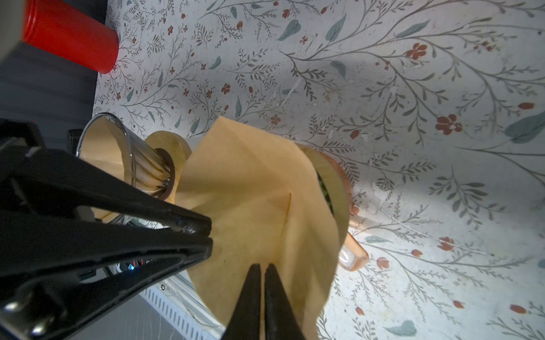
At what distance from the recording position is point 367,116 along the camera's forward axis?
21.2cm

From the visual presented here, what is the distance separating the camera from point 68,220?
0.069m

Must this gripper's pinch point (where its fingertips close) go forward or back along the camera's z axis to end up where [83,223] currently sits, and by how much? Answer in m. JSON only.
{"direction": "back", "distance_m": 0.023}

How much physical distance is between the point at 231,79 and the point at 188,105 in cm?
9.9

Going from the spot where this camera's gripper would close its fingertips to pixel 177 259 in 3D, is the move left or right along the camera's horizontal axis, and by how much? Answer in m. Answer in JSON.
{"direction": "left", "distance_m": 0.042}

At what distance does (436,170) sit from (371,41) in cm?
14.5

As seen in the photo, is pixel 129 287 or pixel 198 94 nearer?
pixel 129 287

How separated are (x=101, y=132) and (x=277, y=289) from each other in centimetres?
19.7

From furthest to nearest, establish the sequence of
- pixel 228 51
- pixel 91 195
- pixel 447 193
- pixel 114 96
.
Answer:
pixel 114 96
pixel 228 51
pixel 447 193
pixel 91 195

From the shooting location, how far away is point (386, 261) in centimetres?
19.8

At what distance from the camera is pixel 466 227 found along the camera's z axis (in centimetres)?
17.1

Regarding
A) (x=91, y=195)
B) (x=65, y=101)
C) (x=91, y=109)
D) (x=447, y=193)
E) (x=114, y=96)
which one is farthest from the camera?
(x=91, y=109)

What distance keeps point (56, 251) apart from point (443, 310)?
0.279 m

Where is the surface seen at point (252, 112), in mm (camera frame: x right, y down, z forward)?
(-16, -74, 283)

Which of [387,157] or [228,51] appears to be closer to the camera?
[387,157]

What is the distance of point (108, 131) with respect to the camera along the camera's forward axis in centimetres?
16.6

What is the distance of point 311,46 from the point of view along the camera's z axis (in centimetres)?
24.4

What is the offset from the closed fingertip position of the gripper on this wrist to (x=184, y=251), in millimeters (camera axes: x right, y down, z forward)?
(-38, -11, 0)

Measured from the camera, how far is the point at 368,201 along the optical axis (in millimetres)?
208

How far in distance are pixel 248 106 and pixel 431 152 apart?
222mm

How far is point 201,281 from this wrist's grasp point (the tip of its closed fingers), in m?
0.045

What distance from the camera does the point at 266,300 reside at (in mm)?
71

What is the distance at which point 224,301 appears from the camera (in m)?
0.111

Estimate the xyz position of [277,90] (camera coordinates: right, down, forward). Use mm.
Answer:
(19, -98, 265)

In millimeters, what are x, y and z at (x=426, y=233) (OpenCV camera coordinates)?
(158, 62, 184)

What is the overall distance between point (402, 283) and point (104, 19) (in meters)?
0.832

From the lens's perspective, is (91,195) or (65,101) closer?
(91,195)
